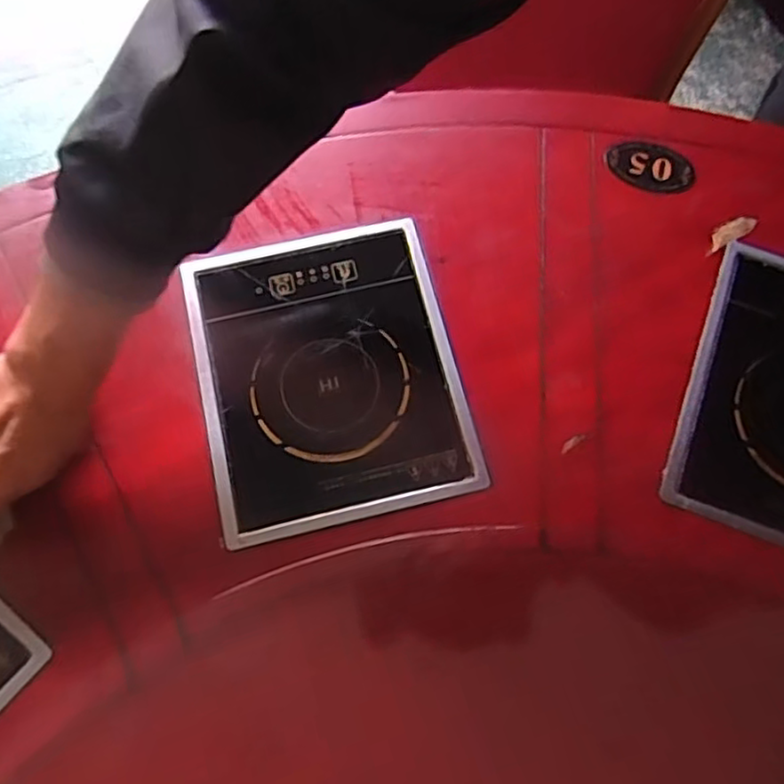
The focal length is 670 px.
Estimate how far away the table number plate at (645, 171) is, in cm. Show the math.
Edges: (605, 160), (696, 175)
Real span ≈ 8.1 cm
Span in the image = √((696 - 605)² + (175 - 160)²) = 92 px
Distance = focal length · real span / span in the image = 670 · 8.1 / 92 = 59.0 cm
